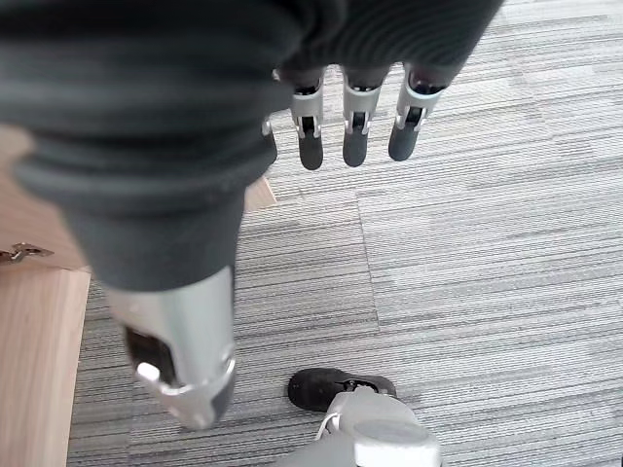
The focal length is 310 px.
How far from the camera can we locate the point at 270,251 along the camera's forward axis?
1.909 ft

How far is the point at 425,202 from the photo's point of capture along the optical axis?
1.944 feet

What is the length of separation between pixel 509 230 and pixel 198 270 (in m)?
0.645

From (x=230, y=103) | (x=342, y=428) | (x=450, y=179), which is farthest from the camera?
(x=450, y=179)

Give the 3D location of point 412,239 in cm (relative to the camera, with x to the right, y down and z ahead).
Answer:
(21.4, -1.7, 57.2)

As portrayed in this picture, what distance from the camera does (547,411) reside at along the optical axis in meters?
0.477

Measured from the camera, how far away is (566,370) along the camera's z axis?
0.491m

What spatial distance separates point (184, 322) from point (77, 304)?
0.604 metres

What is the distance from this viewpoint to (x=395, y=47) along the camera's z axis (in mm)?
78

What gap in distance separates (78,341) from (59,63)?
632mm

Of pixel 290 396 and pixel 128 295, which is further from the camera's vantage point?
pixel 290 396

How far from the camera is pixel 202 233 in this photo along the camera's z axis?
6.5 centimetres

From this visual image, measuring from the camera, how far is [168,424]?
500mm

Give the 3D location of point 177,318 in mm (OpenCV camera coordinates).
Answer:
(-28, 16, 72)

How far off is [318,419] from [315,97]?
48.5cm

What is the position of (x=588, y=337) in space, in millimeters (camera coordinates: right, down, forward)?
(476, 145, 501)

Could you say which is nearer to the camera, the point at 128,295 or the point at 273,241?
the point at 128,295

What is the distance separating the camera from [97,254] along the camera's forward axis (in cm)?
6.4

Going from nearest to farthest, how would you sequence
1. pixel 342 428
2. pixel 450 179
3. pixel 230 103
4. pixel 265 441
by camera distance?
pixel 230 103 < pixel 342 428 < pixel 265 441 < pixel 450 179

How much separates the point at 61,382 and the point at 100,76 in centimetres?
63.0

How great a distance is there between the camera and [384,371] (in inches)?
19.95

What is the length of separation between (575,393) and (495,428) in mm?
140
